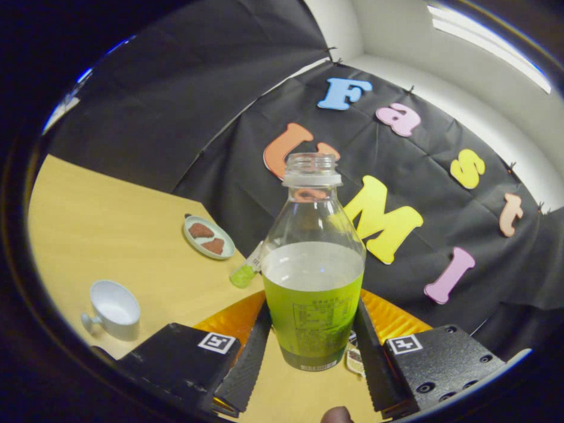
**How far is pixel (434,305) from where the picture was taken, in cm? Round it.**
52 cm

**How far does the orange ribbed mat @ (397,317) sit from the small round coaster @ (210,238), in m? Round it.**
0.71 m

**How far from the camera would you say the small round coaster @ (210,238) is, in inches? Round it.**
28 in

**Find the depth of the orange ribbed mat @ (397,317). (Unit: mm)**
87 mm

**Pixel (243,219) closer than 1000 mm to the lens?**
yep

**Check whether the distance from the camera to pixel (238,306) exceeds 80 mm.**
yep

